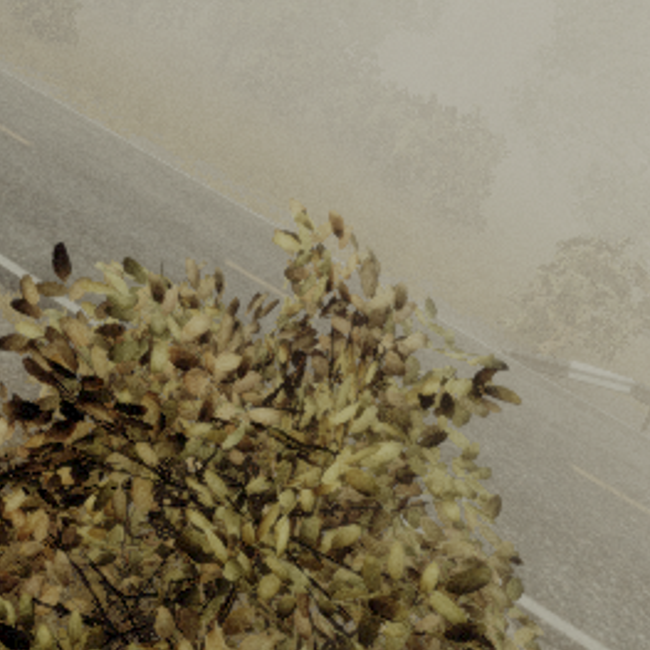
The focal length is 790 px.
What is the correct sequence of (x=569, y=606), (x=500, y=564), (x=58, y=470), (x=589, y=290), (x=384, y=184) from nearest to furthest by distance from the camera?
(x=58, y=470)
(x=500, y=564)
(x=569, y=606)
(x=589, y=290)
(x=384, y=184)

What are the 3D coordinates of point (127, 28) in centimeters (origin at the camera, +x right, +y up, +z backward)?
(-805, 1208, -2990)

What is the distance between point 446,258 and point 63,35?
480 inches

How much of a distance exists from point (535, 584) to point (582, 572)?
3.00 feet

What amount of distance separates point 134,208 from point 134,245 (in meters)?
1.50

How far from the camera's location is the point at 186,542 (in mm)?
3147

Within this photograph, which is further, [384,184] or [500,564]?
[384,184]

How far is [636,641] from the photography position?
9164 mm

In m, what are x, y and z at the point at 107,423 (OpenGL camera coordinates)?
(-0.80, -0.34, -2.92)

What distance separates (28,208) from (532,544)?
7740 mm

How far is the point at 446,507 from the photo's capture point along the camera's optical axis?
430 centimetres

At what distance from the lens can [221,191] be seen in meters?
16.6

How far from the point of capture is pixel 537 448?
1206 cm

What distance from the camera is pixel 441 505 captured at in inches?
171

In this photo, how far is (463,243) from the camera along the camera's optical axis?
70.5 feet

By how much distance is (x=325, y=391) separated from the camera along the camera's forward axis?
4069mm

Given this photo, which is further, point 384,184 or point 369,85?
point 369,85

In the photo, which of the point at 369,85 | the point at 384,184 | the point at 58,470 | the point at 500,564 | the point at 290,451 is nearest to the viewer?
the point at 58,470

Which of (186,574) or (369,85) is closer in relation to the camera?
(186,574)

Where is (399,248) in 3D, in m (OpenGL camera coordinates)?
(1.69, 1.95, -19.00)

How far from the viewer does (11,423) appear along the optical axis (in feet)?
18.2

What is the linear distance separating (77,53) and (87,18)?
8.14 meters

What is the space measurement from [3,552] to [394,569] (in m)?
2.45
